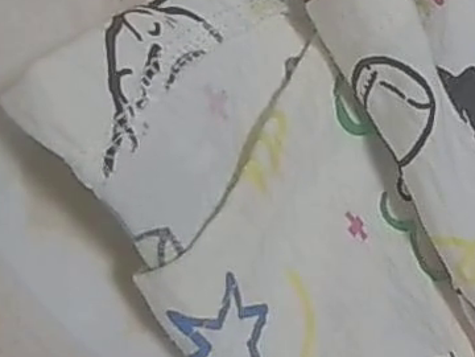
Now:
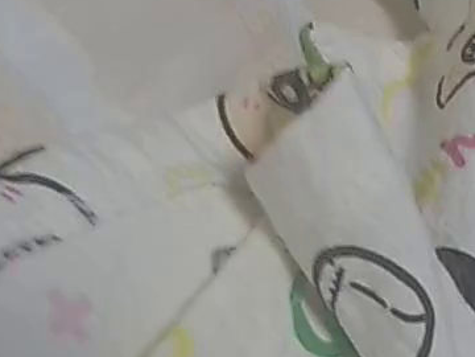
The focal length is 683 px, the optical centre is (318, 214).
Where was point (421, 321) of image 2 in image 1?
[427, 108]
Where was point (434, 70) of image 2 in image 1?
out of view
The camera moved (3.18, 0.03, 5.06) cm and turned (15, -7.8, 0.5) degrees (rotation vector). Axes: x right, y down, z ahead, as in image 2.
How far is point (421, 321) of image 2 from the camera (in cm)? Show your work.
Match in image 1: (427, 108)
Lens distortion: small
Corrected for the turn = (427, 108) rotated by (-15, 7.8, -0.5) degrees = (524, 286)
Shift in x = 524 − 421 = 103 px
Pixels from centre = 524 − 318 = 206 px
Depth = (focal length × move right − pixels from centre × move ahead) / shift = (683 × 3.18 − 206 × 5.06) / 103 = (2171.94 − 1042.36) / 103 = 1129.58 / 103 = 11.0 cm
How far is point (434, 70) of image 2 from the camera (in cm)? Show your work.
Match in image 1: out of view, so can't triangulate
Depth ≈ 18.3 cm
